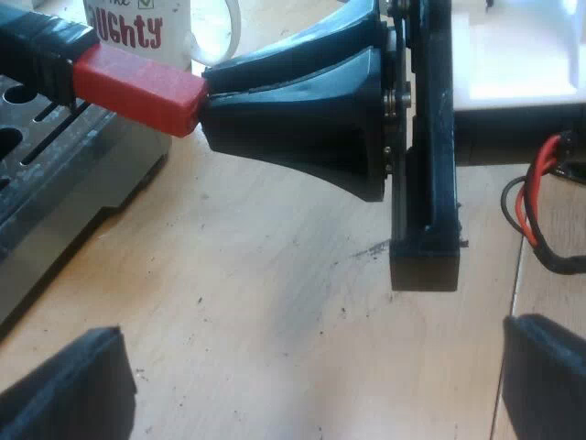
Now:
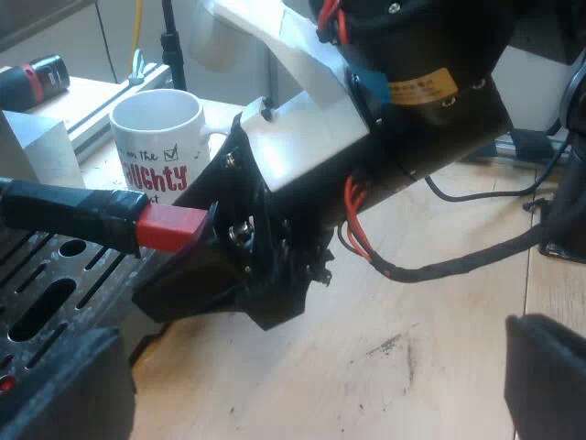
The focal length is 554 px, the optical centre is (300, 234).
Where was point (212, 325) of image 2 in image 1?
[183, 207]
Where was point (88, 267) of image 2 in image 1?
[38, 118]
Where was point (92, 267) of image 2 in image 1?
[42, 119]
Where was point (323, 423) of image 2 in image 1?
[301, 323]
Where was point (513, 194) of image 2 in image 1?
hidden
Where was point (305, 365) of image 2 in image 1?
[284, 260]
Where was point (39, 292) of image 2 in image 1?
out of view
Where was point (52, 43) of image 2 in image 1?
out of view
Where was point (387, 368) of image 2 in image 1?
[374, 272]
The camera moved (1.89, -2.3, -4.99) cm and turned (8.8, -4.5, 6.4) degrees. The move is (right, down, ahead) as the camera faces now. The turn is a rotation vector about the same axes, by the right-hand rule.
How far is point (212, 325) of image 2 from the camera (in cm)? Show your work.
Match in image 1: (183, 207)
Lens distortion: small
With the camera's turn undone = (183, 207) rotated by (-8.8, 4.5, -6.4) degrees = (230, 303)
Parallax in y = 303 - 325 = -22 px
Pixels from centre = 303 - 234 = 69 px
Depth = (focal length * move down - pixels from centre * move ahead) / parallax = (554 * (-2.3) - 69 * (-4.99)) / (-22) = (-1274.2 - (-344.31)) / (-22) = -929.89 / (-22) = 42.3 cm
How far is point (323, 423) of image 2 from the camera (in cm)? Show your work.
Match in image 1: (301, 323)
Lens distortion: small
With the camera's turn undone = (301, 323) rotated by (-8.8, 4.5, -6.4) degrees = (361, 410)
Parallax in x = 361 - 323 = 38 px
Pixels from centre = 361 - 300 = 61 px
Depth = (focal length * move right - pixels from centre * move ahead) / parallax = (554 * 1.89 - 61 * (-4.99)) / 38 = (1047.06 - (-304.39)) / 38 = 1351.45 / 38 = 35.6 cm
